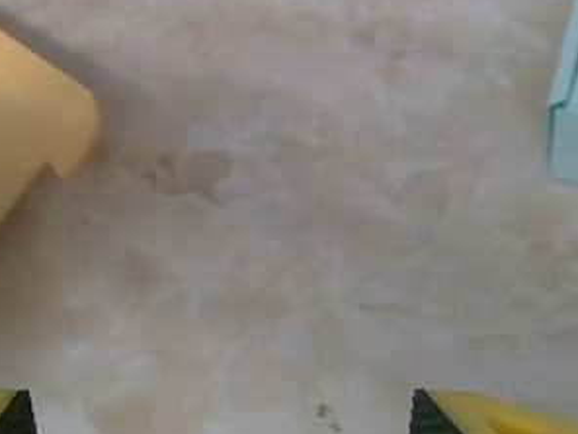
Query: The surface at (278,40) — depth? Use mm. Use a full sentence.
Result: The depth of the surface at (278,40) is 387 mm.
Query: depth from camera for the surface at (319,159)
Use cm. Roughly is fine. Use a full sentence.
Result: The distance between the lens and the surface at (319,159) is 34 cm.
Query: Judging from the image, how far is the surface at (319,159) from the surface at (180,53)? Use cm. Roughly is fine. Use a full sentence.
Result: Between the surface at (319,159) and the surface at (180,53), the distance is 11 cm.
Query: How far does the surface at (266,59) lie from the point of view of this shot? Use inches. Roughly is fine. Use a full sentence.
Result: The z-distance from the camera to the surface at (266,59) is 15 in.
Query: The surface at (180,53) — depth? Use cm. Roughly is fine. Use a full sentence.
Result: The estimated depth of the surface at (180,53) from the camera is 40 cm.
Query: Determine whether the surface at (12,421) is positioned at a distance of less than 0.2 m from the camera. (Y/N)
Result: Y
